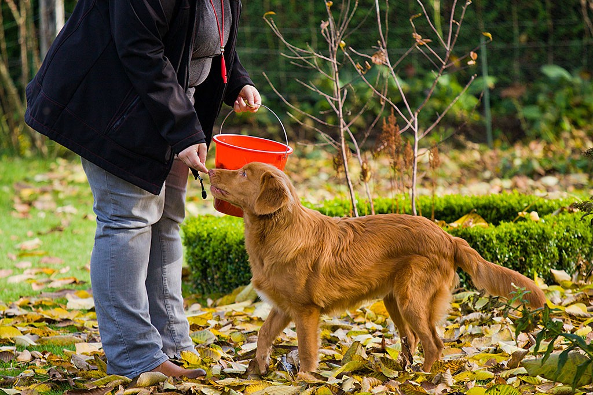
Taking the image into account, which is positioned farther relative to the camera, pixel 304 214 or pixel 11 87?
pixel 11 87

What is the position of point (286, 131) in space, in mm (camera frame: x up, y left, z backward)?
(1144, 166, -11141)

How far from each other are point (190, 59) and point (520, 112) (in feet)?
28.8

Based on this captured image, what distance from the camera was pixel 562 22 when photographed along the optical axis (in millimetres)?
11125

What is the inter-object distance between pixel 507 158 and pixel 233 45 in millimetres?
6875

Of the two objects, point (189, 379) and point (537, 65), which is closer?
point (189, 379)

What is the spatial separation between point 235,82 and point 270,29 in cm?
849

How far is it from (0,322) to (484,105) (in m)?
9.23

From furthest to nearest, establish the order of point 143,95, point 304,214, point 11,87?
point 11,87 > point 304,214 > point 143,95

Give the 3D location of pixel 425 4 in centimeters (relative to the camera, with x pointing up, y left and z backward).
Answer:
(347, -231, -1154)

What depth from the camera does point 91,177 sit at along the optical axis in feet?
10.4

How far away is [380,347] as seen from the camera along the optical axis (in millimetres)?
3834

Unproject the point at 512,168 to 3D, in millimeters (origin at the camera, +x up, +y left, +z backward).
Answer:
(419, -3059, -9117)

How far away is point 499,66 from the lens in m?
11.5

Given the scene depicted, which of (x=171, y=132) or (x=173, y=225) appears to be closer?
(x=171, y=132)

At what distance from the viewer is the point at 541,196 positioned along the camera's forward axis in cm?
624

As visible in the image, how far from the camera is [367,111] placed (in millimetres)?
11359

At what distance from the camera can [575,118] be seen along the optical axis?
10.2 meters

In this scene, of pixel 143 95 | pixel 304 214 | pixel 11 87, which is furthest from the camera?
pixel 11 87

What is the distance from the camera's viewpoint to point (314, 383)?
10.2 ft

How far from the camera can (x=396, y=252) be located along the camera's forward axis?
3.51 meters

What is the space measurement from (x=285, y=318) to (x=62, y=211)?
18.1 feet

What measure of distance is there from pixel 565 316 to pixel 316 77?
811cm
